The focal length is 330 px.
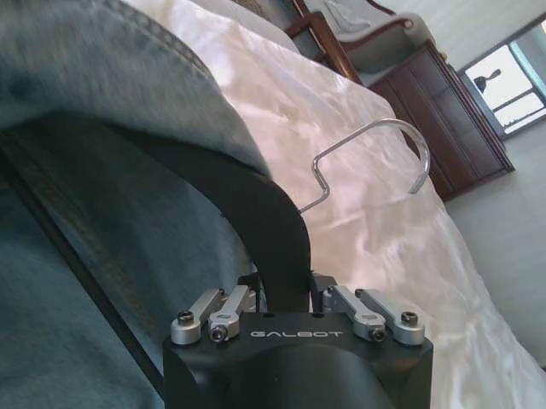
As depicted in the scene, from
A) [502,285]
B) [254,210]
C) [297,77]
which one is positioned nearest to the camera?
[254,210]

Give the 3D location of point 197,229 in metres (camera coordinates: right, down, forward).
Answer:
(-0.047, 0.015, 0.221)

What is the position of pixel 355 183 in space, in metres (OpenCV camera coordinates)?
(0.177, -0.047, 0.684)

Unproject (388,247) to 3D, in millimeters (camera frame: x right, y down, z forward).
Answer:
(246, 85, 686)

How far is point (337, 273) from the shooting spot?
1.615 ft

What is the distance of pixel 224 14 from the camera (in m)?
1.078

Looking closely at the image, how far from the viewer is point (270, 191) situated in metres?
0.203

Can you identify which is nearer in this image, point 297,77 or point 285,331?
point 285,331

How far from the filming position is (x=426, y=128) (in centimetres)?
264.2

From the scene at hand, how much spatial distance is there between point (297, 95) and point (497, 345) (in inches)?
38.30

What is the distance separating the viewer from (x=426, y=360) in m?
0.112

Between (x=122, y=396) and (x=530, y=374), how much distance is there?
49.60 inches

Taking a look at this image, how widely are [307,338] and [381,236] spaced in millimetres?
612

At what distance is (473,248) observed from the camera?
300.7 centimetres

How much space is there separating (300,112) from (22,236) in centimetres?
56.1

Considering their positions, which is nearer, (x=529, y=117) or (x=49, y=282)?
(x=49, y=282)

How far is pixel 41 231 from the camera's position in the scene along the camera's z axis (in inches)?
8.86

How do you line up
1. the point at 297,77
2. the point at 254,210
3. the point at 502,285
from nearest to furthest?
the point at 254,210, the point at 297,77, the point at 502,285

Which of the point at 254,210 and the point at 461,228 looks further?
the point at 461,228

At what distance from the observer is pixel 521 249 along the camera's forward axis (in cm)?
280.3

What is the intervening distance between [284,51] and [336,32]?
230.9cm

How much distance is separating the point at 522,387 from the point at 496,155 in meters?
1.969

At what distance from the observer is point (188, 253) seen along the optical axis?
226mm
